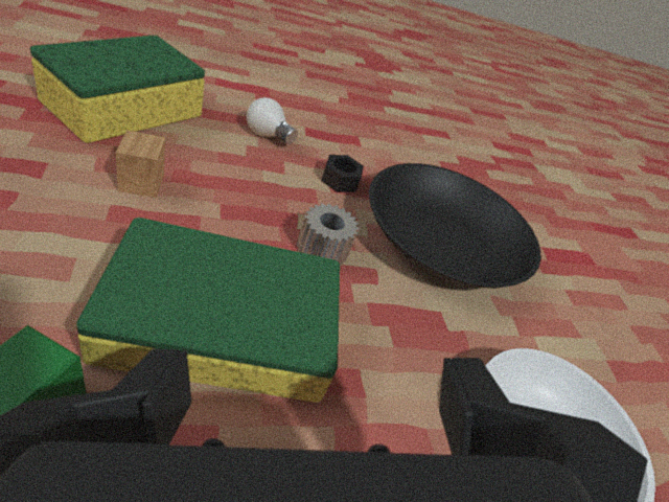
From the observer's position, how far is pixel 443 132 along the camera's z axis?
0.431 metres

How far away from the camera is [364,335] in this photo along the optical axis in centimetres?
23.2

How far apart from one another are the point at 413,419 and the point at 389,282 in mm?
82

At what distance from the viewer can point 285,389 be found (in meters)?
0.190

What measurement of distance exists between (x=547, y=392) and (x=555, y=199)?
221 mm

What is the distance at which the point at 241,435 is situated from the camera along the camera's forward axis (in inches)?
7.08

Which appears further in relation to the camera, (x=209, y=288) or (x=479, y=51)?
(x=479, y=51)

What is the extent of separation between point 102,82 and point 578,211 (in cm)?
37.1

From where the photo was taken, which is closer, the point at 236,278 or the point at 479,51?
the point at 236,278

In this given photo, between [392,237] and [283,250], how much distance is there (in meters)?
0.069

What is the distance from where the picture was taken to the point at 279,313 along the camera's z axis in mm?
193

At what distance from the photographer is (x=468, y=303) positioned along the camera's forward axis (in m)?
0.271

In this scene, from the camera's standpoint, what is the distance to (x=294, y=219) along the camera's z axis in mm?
282

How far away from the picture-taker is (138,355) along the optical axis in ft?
0.575

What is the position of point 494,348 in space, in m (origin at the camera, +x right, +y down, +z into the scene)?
(0.088, 0.053, 0.251)

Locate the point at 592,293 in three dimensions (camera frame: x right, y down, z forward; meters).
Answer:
(0.175, 0.029, 0.313)

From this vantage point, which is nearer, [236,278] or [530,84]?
[236,278]
